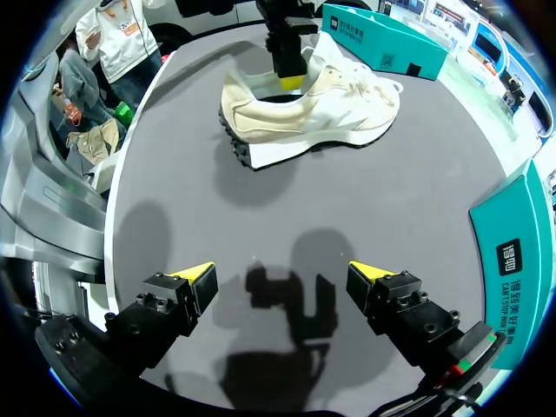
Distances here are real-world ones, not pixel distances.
The straight-line distance between pixel (206,339) and pixel (170,134) is 34.2 cm.
The z-distance from the camera to pixel (130,140) is 30.6 cm.
Along the camera's viewing axis, pixel (206,339) is 15.9 cm out.
Pixel (301,183) sits 23.0 cm from the camera.
Pixel (258,52) is at a depth of 40.3 cm.
